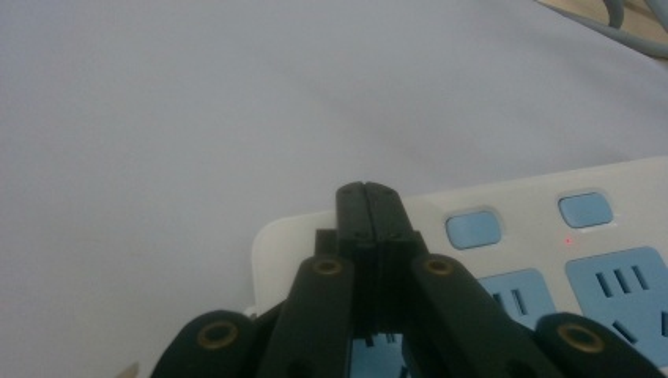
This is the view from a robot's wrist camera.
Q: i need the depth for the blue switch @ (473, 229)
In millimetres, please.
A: Depth: 115 millimetres.
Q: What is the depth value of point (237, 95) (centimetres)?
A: Around 16.8 centimetres.
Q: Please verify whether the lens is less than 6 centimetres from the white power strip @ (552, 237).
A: No.
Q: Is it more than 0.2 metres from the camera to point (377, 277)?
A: No.
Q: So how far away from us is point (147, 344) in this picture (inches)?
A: Its depth is about 5.0 inches.
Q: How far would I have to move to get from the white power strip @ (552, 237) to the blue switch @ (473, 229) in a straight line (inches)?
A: That's roughly 1.1 inches.
